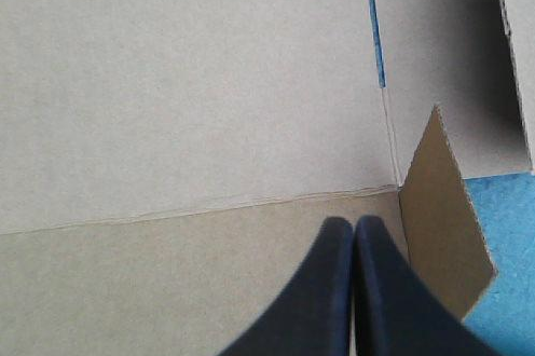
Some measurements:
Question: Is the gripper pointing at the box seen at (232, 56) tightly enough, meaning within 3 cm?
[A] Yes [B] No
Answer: B

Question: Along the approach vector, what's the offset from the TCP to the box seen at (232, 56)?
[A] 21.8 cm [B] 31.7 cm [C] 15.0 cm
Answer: A

